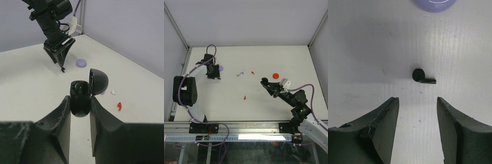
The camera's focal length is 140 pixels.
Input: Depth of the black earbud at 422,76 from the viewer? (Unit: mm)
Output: 165 millimetres
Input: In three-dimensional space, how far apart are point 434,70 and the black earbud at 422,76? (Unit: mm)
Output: 18 millimetres
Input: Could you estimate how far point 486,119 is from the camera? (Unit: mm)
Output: 209 millimetres
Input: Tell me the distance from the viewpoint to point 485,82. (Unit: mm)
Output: 179 millimetres
